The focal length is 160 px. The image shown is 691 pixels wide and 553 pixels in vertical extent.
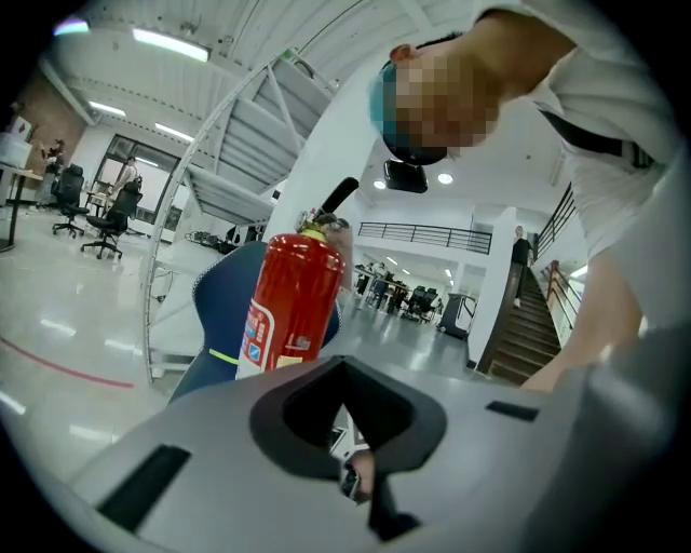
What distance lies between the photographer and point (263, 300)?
196mm

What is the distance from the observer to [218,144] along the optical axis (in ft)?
2.641

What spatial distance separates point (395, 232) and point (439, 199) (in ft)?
7.273

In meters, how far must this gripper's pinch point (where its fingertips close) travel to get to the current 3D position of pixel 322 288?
0.110

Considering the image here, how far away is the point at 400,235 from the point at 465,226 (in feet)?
8.211

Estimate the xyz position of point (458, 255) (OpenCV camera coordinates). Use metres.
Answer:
(3.864, -0.681, 4.799)

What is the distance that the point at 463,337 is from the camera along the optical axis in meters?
3.071

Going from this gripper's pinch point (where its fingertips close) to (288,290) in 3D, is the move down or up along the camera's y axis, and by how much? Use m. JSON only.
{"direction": "up", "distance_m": 0.036}

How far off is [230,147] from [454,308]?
467.3 centimetres

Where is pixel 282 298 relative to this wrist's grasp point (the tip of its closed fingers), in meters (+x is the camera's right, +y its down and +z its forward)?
(-0.084, -0.025, 0.082)

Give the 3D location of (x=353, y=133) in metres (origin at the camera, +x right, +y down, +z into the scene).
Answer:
(0.047, -0.676, 0.625)

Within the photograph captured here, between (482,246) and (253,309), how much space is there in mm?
6282

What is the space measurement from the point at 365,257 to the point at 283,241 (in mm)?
7243

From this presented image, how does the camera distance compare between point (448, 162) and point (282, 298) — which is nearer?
point (282, 298)

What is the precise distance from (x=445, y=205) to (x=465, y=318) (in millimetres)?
4287

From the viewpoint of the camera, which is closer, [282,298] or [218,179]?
[282,298]

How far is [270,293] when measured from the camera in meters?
0.194

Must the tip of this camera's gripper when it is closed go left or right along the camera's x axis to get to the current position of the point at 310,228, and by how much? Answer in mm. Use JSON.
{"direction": "left", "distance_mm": 58}

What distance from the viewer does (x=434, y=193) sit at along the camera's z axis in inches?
214.58

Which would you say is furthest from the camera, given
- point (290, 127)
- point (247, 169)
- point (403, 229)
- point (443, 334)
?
point (403, 229)

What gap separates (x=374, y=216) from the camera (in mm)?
7185

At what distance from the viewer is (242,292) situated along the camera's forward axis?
425 mm

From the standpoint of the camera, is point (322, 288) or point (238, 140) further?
point (238, 140)

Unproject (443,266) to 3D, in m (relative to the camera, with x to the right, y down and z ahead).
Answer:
(3.529, -0.332, 5.235)

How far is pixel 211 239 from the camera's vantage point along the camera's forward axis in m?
1.337

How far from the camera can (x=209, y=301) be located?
36.8 cm

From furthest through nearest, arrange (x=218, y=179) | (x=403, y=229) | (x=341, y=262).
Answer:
(x=403, y=229) > (x=218, y=179) > (x=341, y=262)
